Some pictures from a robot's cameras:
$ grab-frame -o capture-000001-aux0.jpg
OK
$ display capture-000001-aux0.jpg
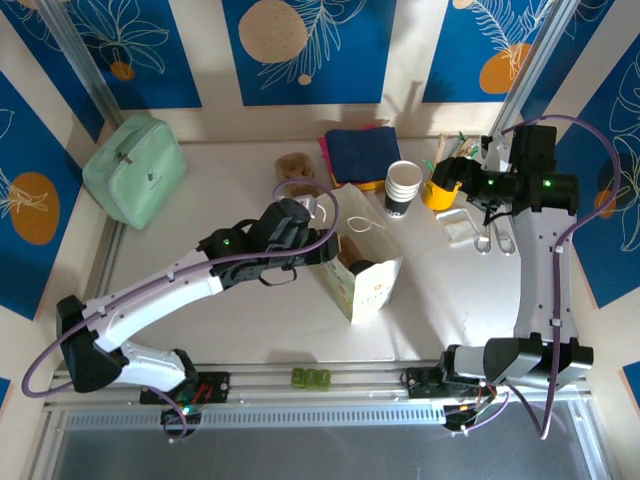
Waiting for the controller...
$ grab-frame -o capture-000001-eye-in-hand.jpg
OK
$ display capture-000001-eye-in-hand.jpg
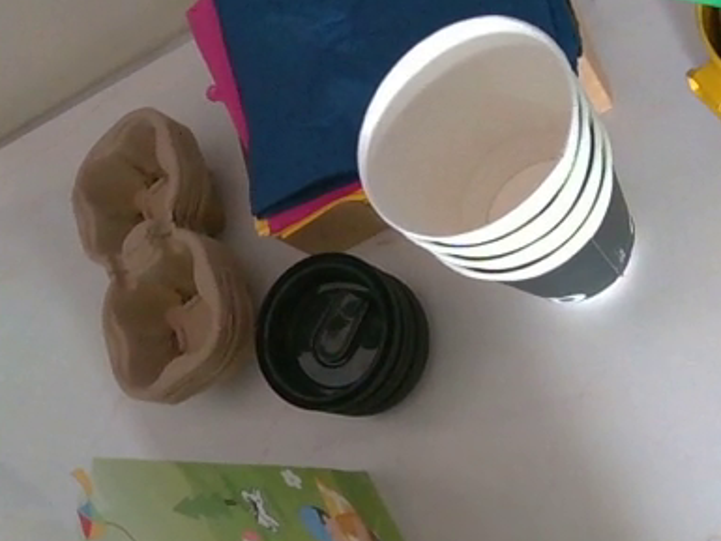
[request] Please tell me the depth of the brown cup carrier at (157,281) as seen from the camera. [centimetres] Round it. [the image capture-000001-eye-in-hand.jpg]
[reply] approximately 51 centimeters
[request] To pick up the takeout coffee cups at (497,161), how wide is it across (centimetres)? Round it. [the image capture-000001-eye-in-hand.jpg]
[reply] approximately 9 centimeters
